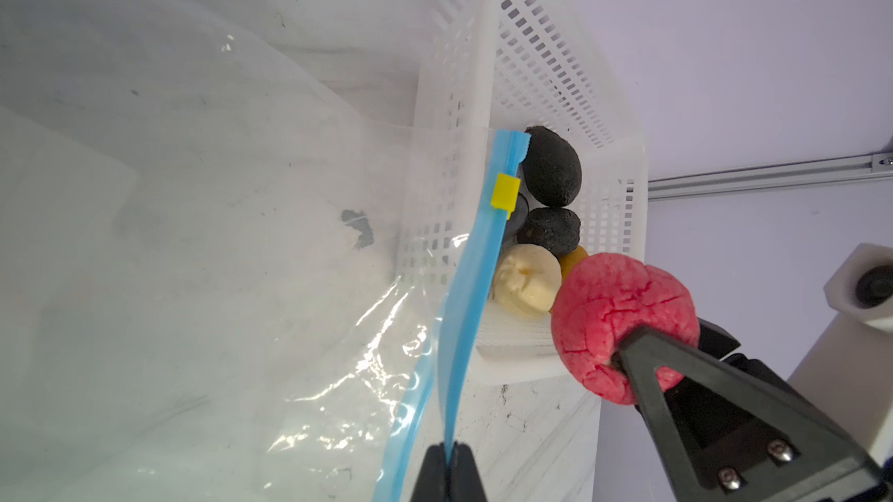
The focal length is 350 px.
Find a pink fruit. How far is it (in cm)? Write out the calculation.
Position in the image: (619, 312)
Opposite edges: (567, 369), (670, 274)
Apparent span = √((670 − 567)² + (369 − 274)²) = 140 px
Actual span ≈ 6.4 cm
Distance from the camera = focal length × actual span / apparent span = 350 × 6.4 / 140 = 16.0 cm
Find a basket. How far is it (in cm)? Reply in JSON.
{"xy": [554, 85], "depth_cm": 33.6}
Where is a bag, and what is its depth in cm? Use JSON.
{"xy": [204, 284], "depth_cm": 18.6}
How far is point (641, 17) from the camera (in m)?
0.391
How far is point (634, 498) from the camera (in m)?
0.647
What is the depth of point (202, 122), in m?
0.184
